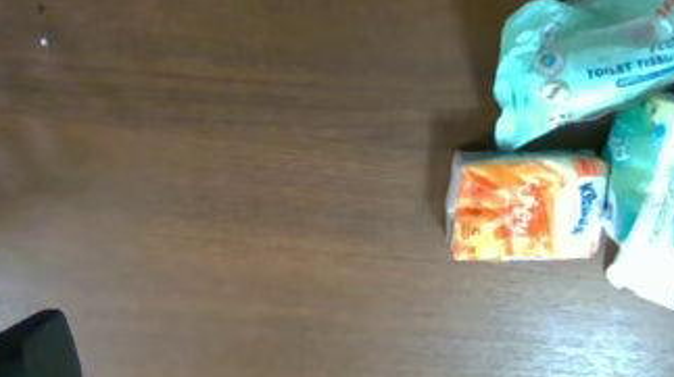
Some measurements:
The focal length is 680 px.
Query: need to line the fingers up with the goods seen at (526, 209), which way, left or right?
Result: I'm going with right.
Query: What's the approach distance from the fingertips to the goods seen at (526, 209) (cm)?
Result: About 20.2 cm along the axis.
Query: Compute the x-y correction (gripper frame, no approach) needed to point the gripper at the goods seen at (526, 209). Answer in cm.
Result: Move the gripper 5.4 cm to the right and 11.6 cm down.
